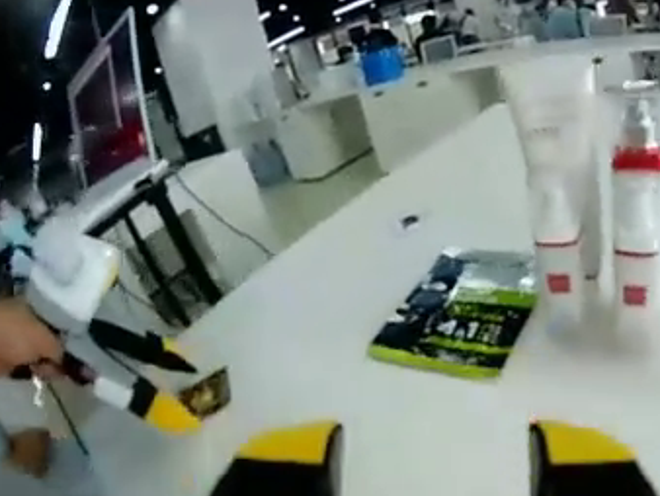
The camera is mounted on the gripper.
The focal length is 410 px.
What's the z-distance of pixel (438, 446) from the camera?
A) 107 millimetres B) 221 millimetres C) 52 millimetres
B

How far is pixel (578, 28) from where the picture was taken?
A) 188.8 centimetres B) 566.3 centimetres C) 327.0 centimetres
C

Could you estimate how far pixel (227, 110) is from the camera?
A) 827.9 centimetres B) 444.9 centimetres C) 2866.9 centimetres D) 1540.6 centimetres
B

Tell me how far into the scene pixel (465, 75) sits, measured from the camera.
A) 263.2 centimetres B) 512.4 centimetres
A

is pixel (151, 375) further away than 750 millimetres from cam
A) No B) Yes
A

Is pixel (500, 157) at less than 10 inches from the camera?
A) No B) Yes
A

